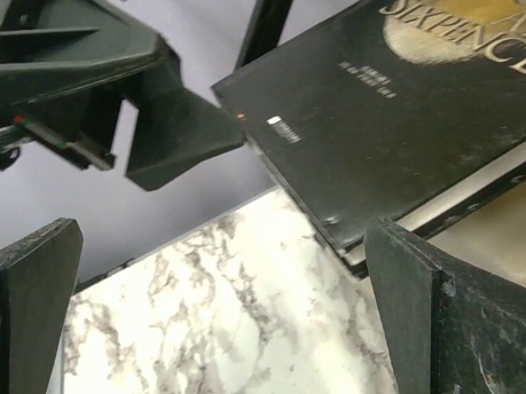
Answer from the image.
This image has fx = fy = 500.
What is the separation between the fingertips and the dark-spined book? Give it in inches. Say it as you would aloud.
Five inches
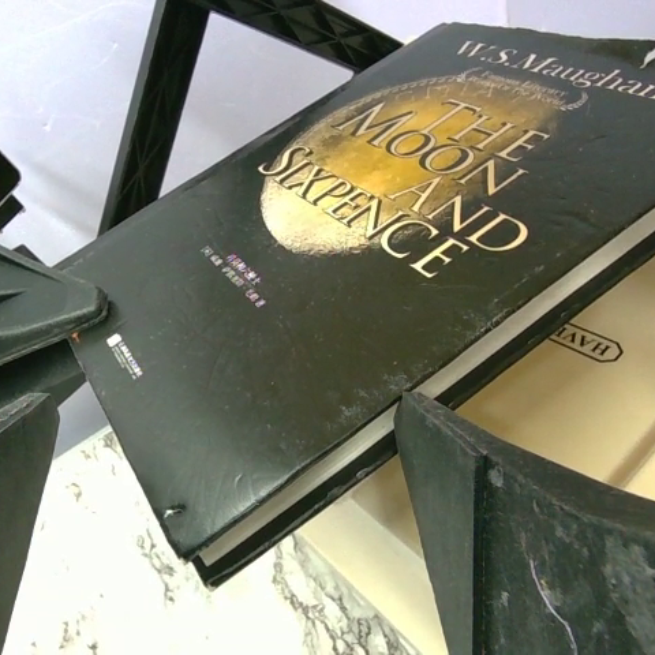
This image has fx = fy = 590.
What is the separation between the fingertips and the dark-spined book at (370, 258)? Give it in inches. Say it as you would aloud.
Three inches
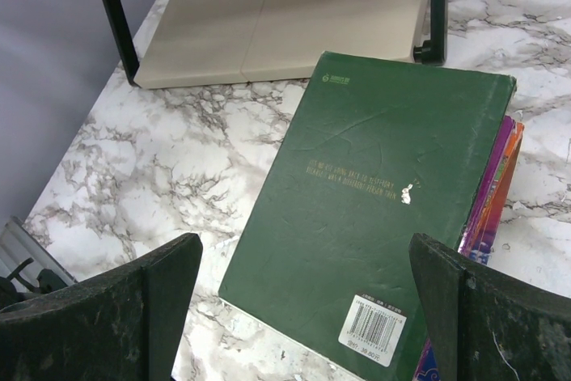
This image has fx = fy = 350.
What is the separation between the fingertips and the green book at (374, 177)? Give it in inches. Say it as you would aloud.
Four inches
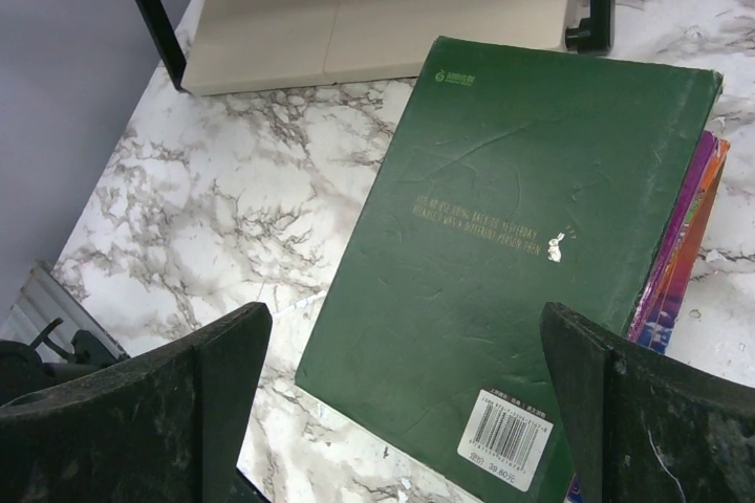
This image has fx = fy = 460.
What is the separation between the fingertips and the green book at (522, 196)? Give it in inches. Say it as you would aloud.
Four inches
